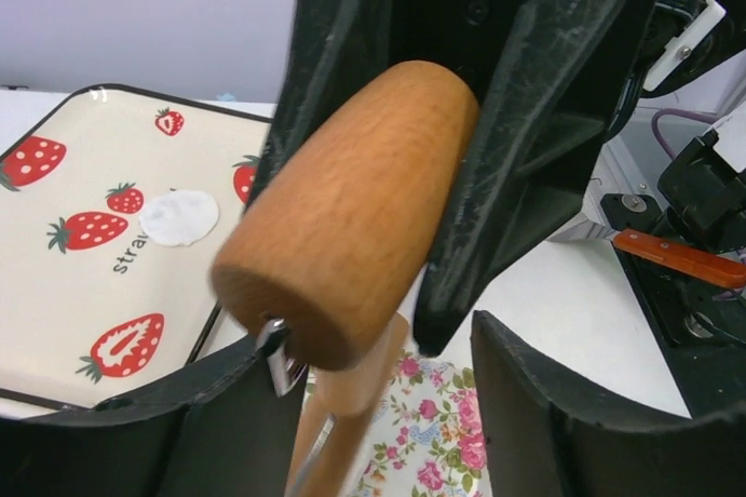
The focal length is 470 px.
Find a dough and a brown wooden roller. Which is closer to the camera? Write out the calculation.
Dough: at (177, 216), depth ≈ 44.9 cm
Brown wooden roller: at (323, 253), depth ≈ 6.6 cm
Compare the depths: 6.6 < 44.9
Closer: brown wooden roller
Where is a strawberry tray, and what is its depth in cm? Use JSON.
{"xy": [85, 310], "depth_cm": 37.9}
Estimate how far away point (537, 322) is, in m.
0.439
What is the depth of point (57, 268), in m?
0.398
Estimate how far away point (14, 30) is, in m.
0.526
